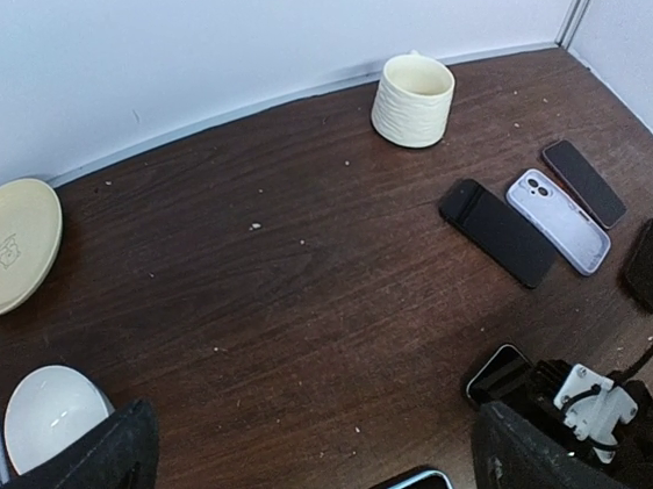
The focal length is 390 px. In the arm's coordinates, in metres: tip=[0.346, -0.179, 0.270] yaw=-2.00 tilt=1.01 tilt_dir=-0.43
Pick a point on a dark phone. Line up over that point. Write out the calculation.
Dark phone: pixel (500, 378)
Where the gripper would land: (317, 450)
Offset right in the picture ≈ 0.176 m
Offset up in the picture ≈ 0.056 m
Picture right, in the arm's axes = (cos(yaw), sin(yaw)) = (cos(-2.00), sin(-2.00)) = (-0.416, -0.909)
Picture up, in the arm's axes = (-sin(yaw), cos(yaw)) = (0.909, -0.416)
Move = offset right · picture right + offset up · picture up = 0.176 · (-0.416, -0.909) + 0.056 · (0.909, -0.416) = (-0.022, -0.183) m
Goal = tip + move = (0.346, -0.179) + (-0.022, -0.183) = (0.324, -0.362) m
Distance to move = √((-0.022)² + (-0.183)²) = 0.184 m
Lined up before the move (within 0.02 m)? 0.184 ≥ 0.02, so no
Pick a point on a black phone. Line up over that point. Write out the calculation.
Black phone: pixel (504, 235)
Where the gripper would land: (317, 450)
Offset right in the picture ≈ 0.217 m
Offset up in the picture ≈ 0.218 m
Picture right, in the arm's axes = (cos(yaw), sin(yaw)) = (cos(-2.00), sin(-2.00)) = (-0.416, -0.909)
Picture up, in the arm's axes = (-sin(yaw), cos(yaw)) = (0.909, -0.416)
Move = offset right · picture right + offset up · picture up = 0.217 · (-0.416, -0.909) + 0.218 · (0.909, -0.416) = (0.108, -0.288) m
Goal = tip + move = (0.346, -0.179) + (0.108, -0.288) = (0.454, -0.467) m
Distance to move = √(0.108² + (-0.288)²) = 0.308 m
Lined up before the move (within 0.02 m)? 0.308 ≥ 0.02, so no
